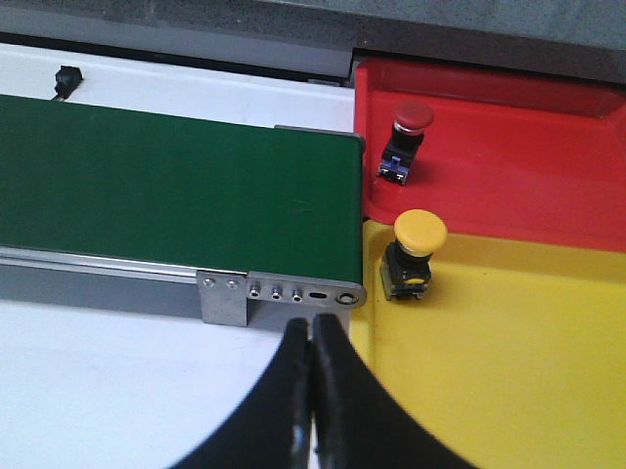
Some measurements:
Looking at this photo, what's the depth of pixel (x=232, y=173) (millimetres)?
Answer: 374mm
Need depth of the yellow tray near (x=510, y=361) from the camera. I need it in millimetres.
Answer: 367mm
From the viewpoint of this shot, is pixel (x=379, y=327) under 270mm away?
Answer: no
Measured from the camera, is pixel (x=149, y=320) farther than pixel (x=409, y=103)?
Answer: no
